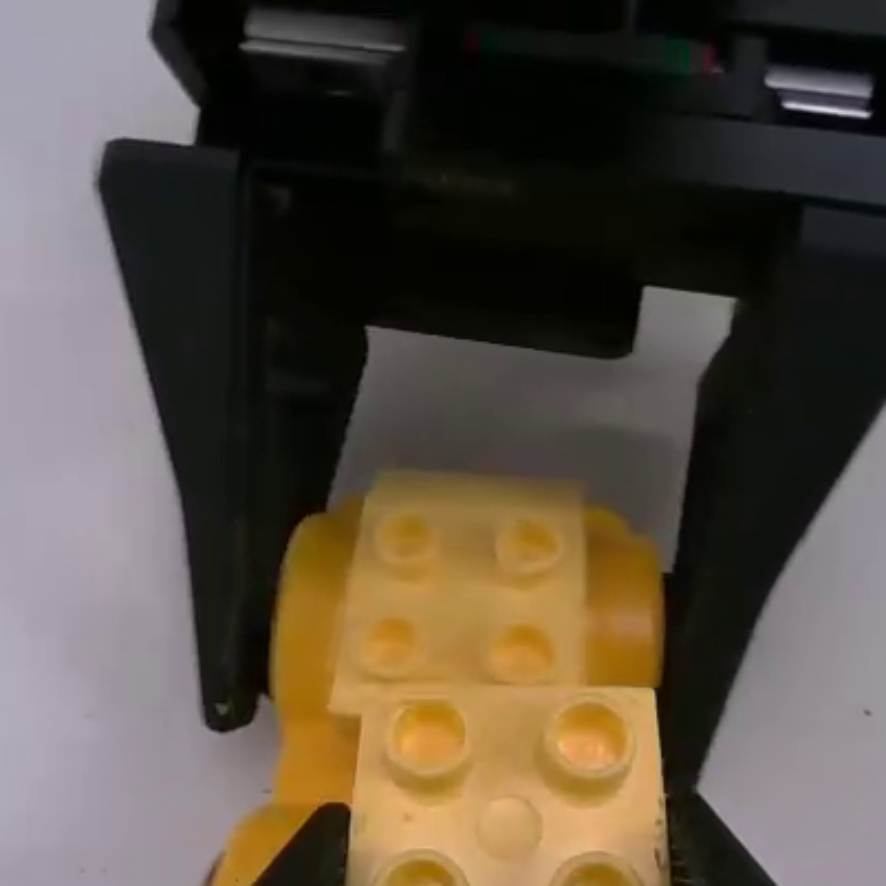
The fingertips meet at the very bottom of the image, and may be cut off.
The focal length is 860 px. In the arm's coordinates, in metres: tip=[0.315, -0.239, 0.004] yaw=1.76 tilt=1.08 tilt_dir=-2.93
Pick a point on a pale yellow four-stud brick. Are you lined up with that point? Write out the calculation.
Pale yellow four-stud brick: pixel (508, 843)
Where the gripper would land if lowered vertically: (508, 849)
Gap right in the picture ≈ 0.001 m
Gap up in the picture ≈ -0.001 m
Picture right, in the arm's axes = (cos(yaw), sin(yaw)) = (cos(1.76), sin(1.76)) = (-0.188, 0.982)
Picture up, in the arm's axes = (-sin(yaw), cos(yaw)) = (-0.982, -0.188)
Move = gap right × picture right + gap up × picture up = 0.001 × (-0.188, 0.982) + (-0.001) × (-0.982, -0.188) = (0.001, 0.001) m
New position = tip + move = (0.315, -0.239) + (0.001, 0.001) = (0.316, -0.238) m
Length of the move = √(0.001² + 0.001²) = 0.001 m
Lined up (within 0.02 m)? 0.001 < 0.02, so yes
